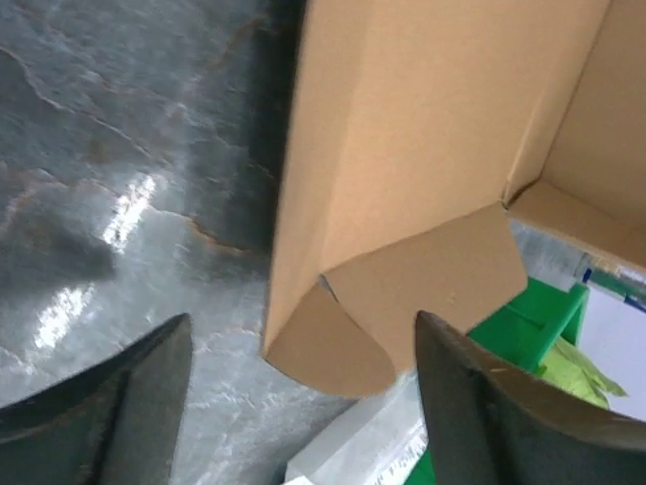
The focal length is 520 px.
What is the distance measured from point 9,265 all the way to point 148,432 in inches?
2.16

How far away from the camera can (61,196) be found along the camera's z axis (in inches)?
4.93

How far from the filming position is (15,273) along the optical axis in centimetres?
12.5

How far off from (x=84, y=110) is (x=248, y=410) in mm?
158

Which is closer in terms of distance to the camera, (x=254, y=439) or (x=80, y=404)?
(x=80, y=404)

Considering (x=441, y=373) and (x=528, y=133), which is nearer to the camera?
(x=441, y=373)

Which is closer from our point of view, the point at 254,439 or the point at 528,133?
the point at 254,439

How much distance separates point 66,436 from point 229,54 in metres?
0.11

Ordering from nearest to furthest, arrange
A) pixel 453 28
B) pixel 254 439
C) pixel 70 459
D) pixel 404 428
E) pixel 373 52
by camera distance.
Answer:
pixel 70 459 < pixel 373 52 < pixel 453 28 < pixel 254 439 < pixel 404 428

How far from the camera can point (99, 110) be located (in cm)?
12.4

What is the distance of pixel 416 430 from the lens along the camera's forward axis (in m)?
0.33

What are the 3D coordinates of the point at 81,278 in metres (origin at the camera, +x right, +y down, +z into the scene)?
(-0.066, 0.010, 0.139)

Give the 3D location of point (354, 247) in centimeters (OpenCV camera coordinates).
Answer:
(1.4, 0.2, 23.8)

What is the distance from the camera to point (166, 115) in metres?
0.14

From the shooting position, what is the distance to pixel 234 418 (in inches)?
9.00

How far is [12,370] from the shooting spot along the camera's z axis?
0.14 metres

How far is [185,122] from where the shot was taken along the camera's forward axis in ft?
0.47

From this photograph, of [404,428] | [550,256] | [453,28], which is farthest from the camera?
[550,256]

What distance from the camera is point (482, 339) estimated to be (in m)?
0.42

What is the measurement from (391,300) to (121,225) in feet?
0.46

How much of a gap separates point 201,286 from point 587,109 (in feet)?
0.99

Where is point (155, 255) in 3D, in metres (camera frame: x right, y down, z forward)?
(-0.051, 0.004, 0.155)

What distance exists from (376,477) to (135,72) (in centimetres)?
25.9
